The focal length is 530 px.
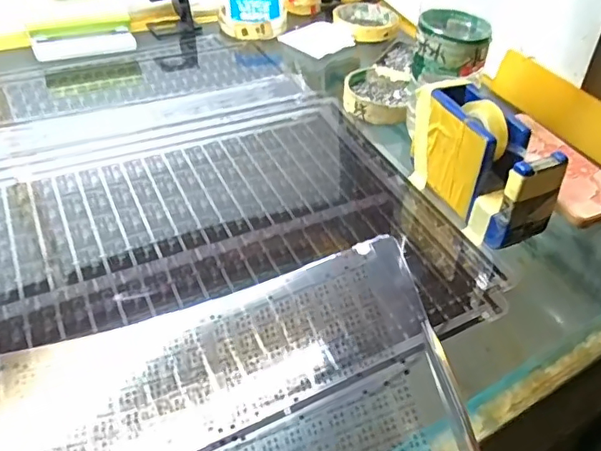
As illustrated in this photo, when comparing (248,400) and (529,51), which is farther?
(529,51)

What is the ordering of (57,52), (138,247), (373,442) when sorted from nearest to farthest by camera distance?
(373,442) < (138,247) < (57,52)

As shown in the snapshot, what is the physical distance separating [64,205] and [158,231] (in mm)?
78

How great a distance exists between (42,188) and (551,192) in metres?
0.39

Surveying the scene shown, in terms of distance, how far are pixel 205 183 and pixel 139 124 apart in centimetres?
11.4

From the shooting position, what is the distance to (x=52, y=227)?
0.42 m

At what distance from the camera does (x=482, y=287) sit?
364 mm

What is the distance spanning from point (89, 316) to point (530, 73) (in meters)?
0.49

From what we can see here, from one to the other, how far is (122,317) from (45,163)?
0.629 ft

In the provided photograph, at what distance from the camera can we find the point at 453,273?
1.236 ft

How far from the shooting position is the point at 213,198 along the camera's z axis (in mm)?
447

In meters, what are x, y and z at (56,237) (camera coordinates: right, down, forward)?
(-0.167, 0.009, 0.415)

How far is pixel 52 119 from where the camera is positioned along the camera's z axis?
536 mm

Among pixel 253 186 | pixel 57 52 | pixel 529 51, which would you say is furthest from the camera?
pixel 57 52

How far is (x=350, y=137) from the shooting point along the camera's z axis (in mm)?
519

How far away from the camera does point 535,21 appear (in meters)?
0.55

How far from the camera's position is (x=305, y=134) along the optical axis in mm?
519

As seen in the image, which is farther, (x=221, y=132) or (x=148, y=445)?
(x=221, y=132)

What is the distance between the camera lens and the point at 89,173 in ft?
1.55

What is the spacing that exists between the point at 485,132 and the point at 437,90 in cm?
6.4

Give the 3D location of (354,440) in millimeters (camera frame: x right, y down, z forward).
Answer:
(28, 110, 269)

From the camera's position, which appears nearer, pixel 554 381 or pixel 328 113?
pixel 554 381

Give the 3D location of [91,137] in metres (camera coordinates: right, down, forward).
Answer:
(-0.178, -0.077, 0.513)
